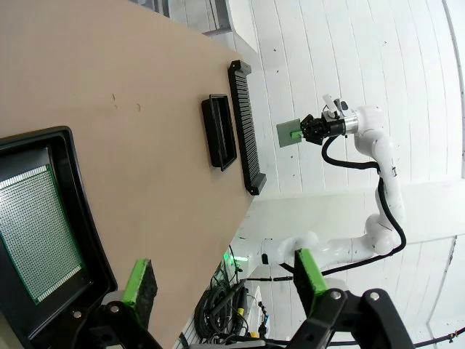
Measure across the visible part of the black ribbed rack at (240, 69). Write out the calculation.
Actual size ≈ 47.7 cm
Edges: (238, 60), (256, 194)
Apparent size = √((256 - 238)² + (194 - 60)²) = 135 px
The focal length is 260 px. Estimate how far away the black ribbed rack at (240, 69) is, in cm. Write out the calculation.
Distance from the camera = focal length · actual size / apparent size = 260 · 47.7 / 135 = 91.9 cm
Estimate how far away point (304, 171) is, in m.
2.084
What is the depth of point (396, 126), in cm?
179.1
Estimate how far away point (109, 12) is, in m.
0.298
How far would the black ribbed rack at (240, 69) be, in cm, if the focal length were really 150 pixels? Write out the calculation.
Distance from the camera = focal length · actual size / apparent size = 150 · 47.7 / 135 = 53.0 cm
